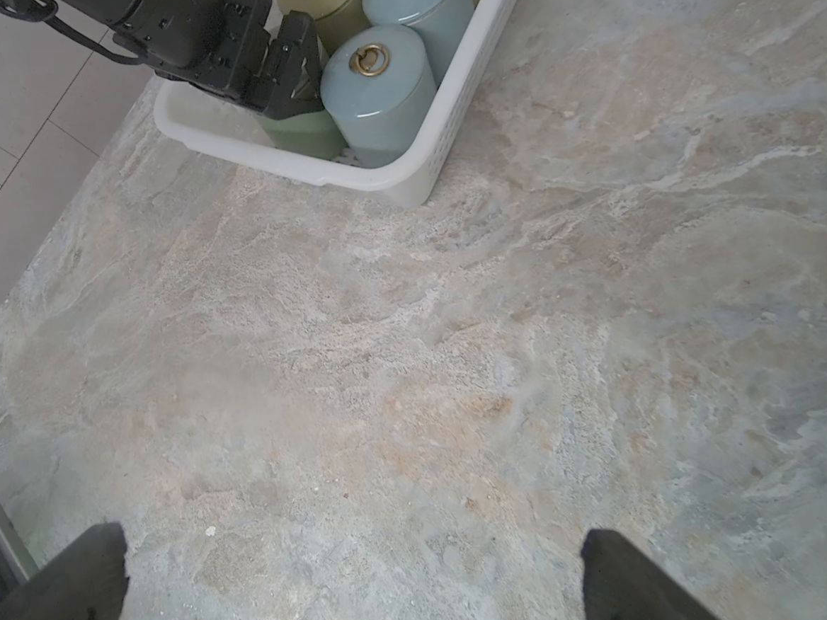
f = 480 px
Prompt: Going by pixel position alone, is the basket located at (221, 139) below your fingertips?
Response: no

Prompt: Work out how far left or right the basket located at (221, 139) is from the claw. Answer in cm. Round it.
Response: left: 11 centimeters

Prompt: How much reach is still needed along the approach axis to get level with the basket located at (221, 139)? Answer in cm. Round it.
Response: about 31 centimeters

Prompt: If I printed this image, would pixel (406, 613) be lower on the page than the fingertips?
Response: yes

